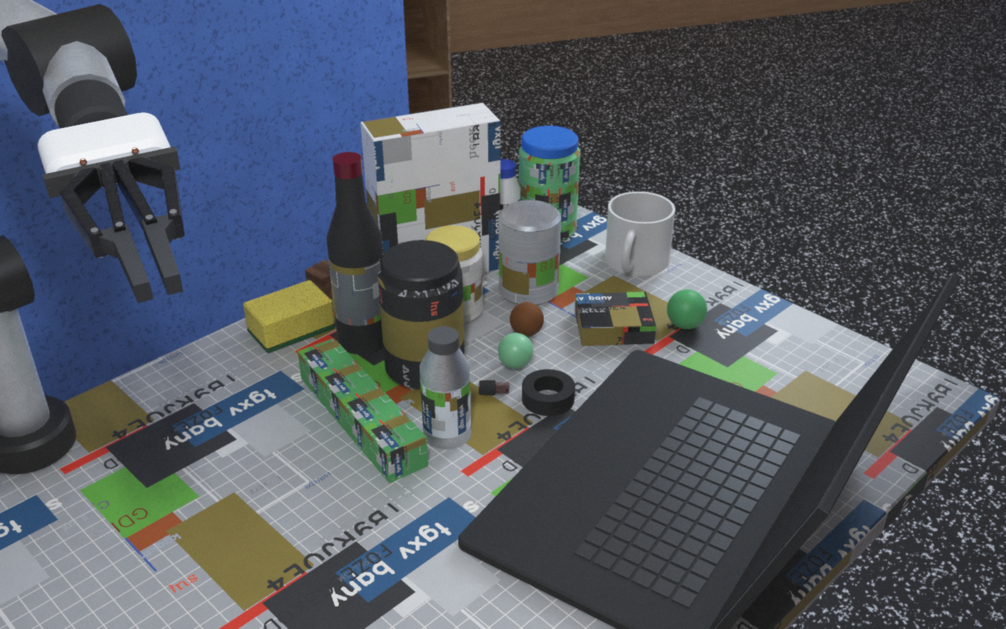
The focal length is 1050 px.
In this picture, how far from the camera is the box located at [364, 410]? Round it.
Answer:
approx. 41 inches
The plug located at [493, 388] and point [1001, 620]: which one is nearer to the camera?
Answer:
the plug located at [493, 388]
Need depth of the ball located at [515, 351] from the camera. Round it.
Answer:
approx. 45 inches
How far does point [534, 213] lie from the point of view of this shot? Round it.
Answer:
approx. 49 inches
